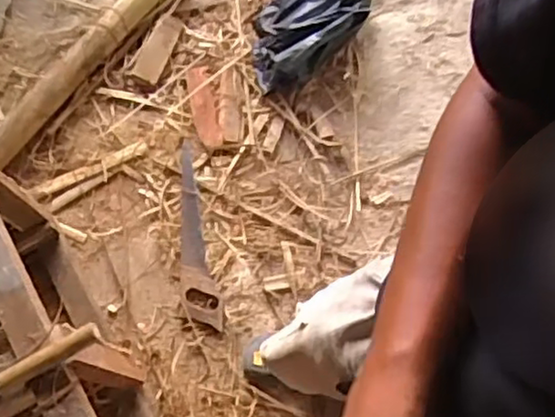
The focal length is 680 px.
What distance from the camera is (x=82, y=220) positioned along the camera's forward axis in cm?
148.3

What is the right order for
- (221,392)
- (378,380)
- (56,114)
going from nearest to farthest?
1. (378,380)
2. (221,392)
3. (56,114)

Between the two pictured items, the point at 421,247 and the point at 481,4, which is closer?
the point at 481,4

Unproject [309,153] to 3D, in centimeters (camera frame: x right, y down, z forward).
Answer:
(7.1, -12.3, 156.5)

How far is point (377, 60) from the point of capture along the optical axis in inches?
64.79

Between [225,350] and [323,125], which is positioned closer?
[225,350]

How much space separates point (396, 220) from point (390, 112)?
259 millimetres

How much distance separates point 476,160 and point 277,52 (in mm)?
1206

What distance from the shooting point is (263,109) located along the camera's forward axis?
1587 millimetres

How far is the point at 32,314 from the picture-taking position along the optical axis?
3.130 ft

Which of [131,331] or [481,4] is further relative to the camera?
[131,331]

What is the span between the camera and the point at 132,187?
4.961ft

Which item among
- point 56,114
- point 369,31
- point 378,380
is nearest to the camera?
point 378,380

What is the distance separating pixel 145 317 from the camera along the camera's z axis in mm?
1414

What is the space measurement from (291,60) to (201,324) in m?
0.631

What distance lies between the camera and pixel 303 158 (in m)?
1.564

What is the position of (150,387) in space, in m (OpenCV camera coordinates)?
(-0.261, 0.368, 1.356)

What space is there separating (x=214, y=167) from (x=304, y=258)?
29.2cm

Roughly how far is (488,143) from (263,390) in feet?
3.376

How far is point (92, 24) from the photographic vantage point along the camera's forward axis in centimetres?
159.4

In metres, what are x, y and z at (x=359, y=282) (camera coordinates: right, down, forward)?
(0.082, 0.075, 0.685)

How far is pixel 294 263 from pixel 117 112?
0.539m

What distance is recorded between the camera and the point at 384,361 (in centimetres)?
42.0
